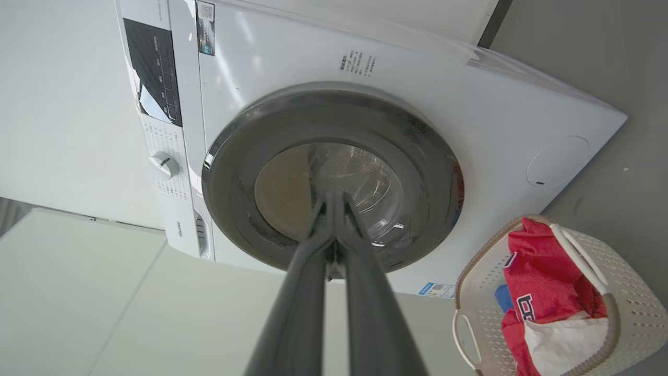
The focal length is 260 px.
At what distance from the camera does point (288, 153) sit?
0.474m

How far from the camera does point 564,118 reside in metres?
0.407

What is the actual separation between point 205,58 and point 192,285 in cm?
107.1

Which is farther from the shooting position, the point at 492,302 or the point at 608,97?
the point at 492,302

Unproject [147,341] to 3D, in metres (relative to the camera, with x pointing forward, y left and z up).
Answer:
(0.930, 0.685, -0.585)

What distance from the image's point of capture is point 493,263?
0.538 metres

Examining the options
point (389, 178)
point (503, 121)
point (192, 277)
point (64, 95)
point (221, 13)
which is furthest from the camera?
point (192, 277)

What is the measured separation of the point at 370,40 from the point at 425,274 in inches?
23.08

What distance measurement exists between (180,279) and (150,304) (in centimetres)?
14.3

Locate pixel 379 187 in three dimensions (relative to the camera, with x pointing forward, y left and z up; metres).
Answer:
(0.557, -0.102, -0.005)

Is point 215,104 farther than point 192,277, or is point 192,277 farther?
point 192,277

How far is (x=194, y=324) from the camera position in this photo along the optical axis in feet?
3.270

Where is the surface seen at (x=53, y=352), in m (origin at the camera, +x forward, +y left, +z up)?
(0.825, 0.967, -0.583)

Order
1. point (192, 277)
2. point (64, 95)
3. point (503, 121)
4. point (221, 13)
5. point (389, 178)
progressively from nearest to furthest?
point (221, 13) < point (503, 121) < point (389, 178) < point (64, 95) < point (192, 277)

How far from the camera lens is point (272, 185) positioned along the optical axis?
519 millimetres

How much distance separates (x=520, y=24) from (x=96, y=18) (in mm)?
1292

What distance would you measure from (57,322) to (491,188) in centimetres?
149.8

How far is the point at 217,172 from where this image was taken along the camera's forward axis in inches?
17.31

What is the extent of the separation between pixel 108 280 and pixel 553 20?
178.7cm

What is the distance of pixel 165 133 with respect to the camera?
1.517 feet

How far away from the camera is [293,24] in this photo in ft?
1.109

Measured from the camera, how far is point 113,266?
1124mm

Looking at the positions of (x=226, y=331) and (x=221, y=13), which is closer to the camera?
(x=221, y=13)
